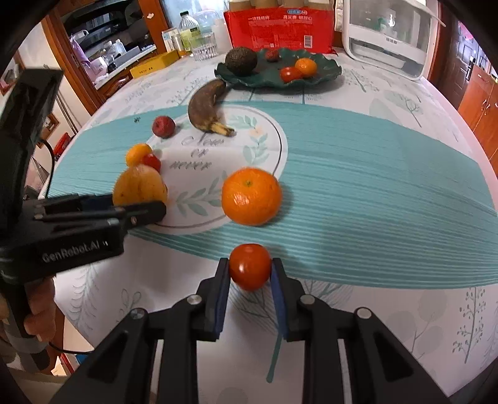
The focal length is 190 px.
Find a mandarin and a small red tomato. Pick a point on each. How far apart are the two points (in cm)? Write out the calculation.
Mandarin: pixel (251, 195), depth: about 12.9 cm
Small red tomato: pixel (250, 265), depth: about 10.5 cm
Difference across the image: about 4.2 cm
Depth difference = 12.9 - 10.5 = 2.4 cm
Total distance = sqrt(difference across the image^2 + depth difference^2) = sqrt(4.2^2 + 2.4^2) = 4.8 cm
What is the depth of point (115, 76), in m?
0.93
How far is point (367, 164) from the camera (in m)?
0.17
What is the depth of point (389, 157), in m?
0.17
